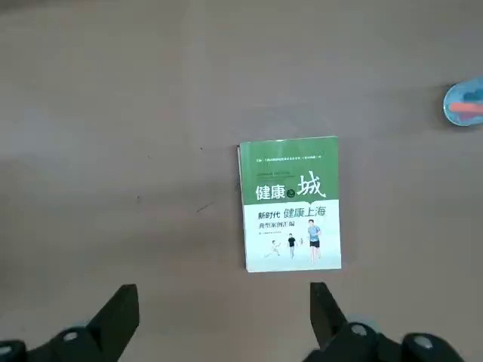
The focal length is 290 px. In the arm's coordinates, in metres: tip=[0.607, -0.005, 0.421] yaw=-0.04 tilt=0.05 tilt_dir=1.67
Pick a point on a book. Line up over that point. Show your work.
Book: pixel (289, 176)
Going straight down, the gripper lands at: (240, 195)
Offset right in the image ≈ 0.089 m
Offset up in the image ≈ 0.038 m
Image right, in the arm's axes = (cos(yaw), sin(yaw)) = (cos(-0.04), sin(-0.04)) = (0.999, -0.040)
Image up, in the arm's axes = (-sin(yaw), cos(yaw)) = (0.040, 0.999)
Move = offset right × image right + offset up × image up = 0.089 × (0.999, -0.040) + 0.038 × (0.040, 0.999) = (0.090, 0.034) m
Target = tip + move = (0.607, -0.005) + (0.090, 0.034) = (0.697, 0.029) m
Length of the move = √(0.090² + 0.034²) = 0.096 m
Lined up before moving (within 0.02 m)? 0.096 ≥ 0.02, so no
